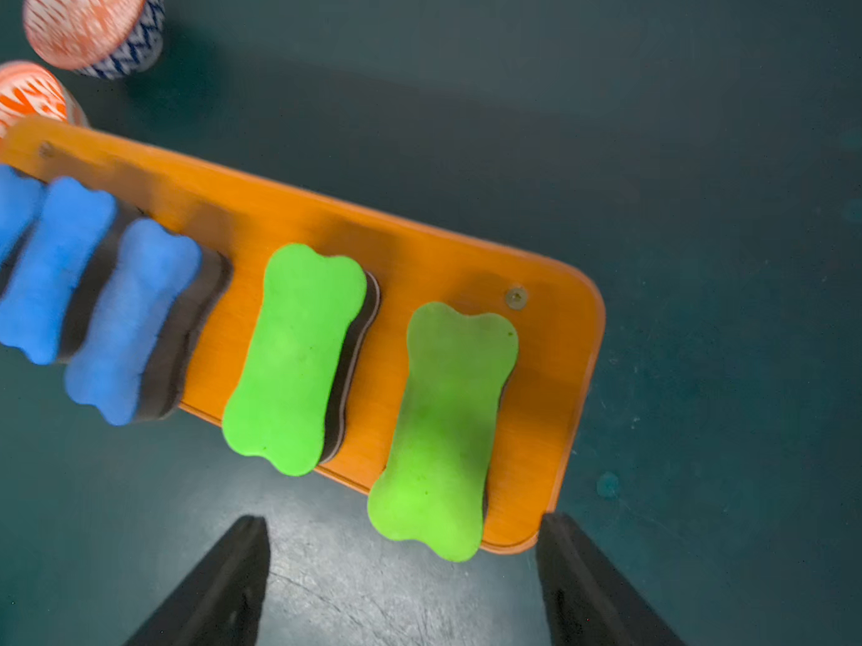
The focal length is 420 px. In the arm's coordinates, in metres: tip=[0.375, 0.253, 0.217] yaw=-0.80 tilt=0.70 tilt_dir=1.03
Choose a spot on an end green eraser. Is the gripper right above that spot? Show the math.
End green eraser: at (442, 433)
Where the gripper would land: (429, 510)
Offset right in the image ≈ 0.005 m
Offset up in the image ≈ 0.022 m
Image right, in the arm's axes = (cos(yaw), sin(yaw)) = (cos(-0.80), sin(-0.80)) = (0.697, -0.717)
Image up, in the arm's axes = (-sin(yaw), cos(yaw)) = (0.717, 0.697)
Move = offset right × image right + offset up × image up = 0.005 × (0.697, -0.717) + 0.022 × (0.717, 0.697) = (0.019, 0.012) m
Goal = tip + move = (0.375, 0.253) + (0.019, 0.012) = (0.394, 0.265) m
Distance to move = √(0.019² + 0.012²) = 0.022 m
Lined up (within 0.02 m)? 0.022 ≥ 0.02, so no
